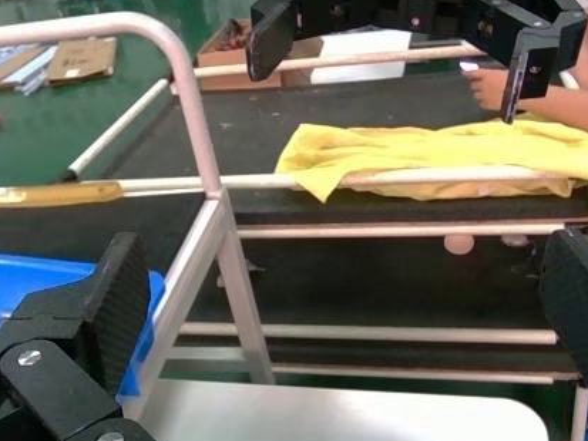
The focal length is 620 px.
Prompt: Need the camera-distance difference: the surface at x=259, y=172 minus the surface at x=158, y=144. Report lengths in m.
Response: about -0.21 meters

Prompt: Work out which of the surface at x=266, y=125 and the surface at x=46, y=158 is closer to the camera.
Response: the surface at x=266, y=125

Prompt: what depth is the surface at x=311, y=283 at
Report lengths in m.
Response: about 1.49 meters

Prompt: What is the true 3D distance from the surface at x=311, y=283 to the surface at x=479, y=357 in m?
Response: about 0.42 meters

